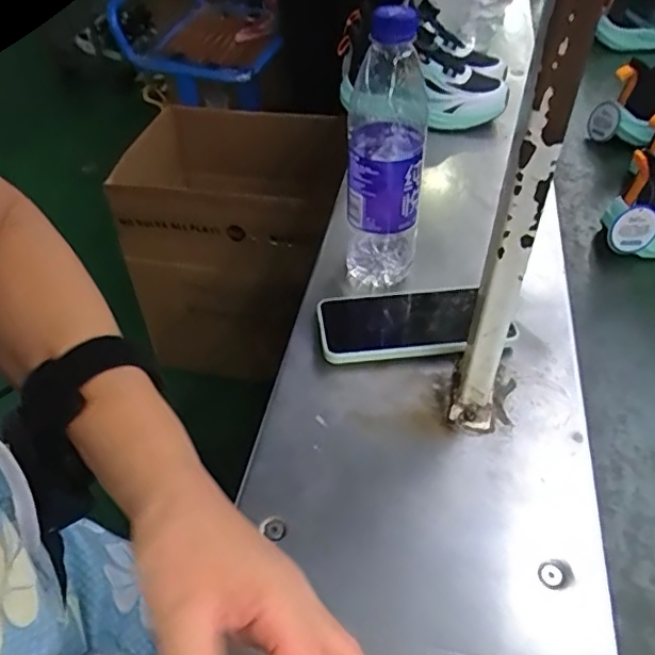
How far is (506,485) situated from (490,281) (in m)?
0.142

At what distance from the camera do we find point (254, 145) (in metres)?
1.253

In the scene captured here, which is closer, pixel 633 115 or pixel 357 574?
pixel 357 574

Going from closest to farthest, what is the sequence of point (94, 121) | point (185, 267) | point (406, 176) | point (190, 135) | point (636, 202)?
point (406, 176)
point (636, 202)
point (185, 267)
point (190, 135)
point (94, 121)

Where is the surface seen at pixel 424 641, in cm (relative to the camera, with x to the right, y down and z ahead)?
(5.7, 18.3, 34.5)

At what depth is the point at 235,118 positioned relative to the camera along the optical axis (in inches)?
49.45

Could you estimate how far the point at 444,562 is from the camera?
376mm

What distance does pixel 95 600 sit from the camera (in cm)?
35.9

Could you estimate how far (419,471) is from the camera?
41.5 cm

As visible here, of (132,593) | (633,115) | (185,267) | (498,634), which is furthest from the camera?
(185,267)

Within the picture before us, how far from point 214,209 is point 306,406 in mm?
693

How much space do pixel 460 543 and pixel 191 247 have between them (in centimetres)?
84.3

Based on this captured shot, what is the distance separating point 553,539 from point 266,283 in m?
0.818

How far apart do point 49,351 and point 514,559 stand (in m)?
0.299

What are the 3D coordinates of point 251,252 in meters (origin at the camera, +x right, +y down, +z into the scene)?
(-0.140, -0.138, 1.102)

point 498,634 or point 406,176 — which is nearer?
point 498,634

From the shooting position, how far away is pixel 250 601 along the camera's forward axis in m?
0.232

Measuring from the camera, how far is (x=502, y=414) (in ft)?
1.465

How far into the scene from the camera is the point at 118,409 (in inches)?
11.15

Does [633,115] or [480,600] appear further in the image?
[633,115]

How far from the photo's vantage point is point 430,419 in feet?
1.462

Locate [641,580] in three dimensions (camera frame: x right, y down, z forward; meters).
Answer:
(0.200, 0.161, 0.377)

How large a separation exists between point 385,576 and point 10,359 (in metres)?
0.252
